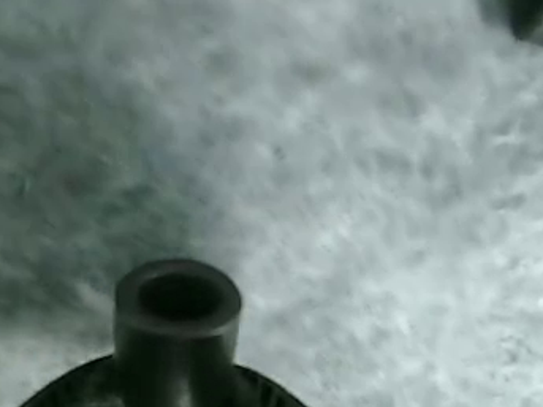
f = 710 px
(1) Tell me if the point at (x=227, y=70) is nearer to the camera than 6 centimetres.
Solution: No.
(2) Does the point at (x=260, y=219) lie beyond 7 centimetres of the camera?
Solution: Yes.
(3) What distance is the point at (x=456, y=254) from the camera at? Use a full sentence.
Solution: The z-distance from the camera to the point at (x=456, y=254) is 13.9 centimetres.
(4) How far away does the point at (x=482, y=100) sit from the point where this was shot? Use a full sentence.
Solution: From where the picture was taken, the point at (x=482, y=100) is about 13.4 centimetres away.
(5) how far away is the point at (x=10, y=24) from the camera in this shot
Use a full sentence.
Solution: The estimated depth of the point at (x=10, y=24) from the camera is 12.5 centimetres.
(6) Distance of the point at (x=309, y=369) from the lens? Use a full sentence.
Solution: Relative to the camera, the point at (x=309, y=369) sits at a depth of 14.2 centimetres.
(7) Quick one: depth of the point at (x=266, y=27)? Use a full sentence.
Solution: The distance between the lens and the point at (x=266, y=27) is 12.9 centimetres.
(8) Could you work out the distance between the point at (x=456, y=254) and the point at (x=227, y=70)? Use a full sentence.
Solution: The actual distance between the point at (x=456, y=254) and the point at (x=227, y=70) is close to 5.5 centimetres.
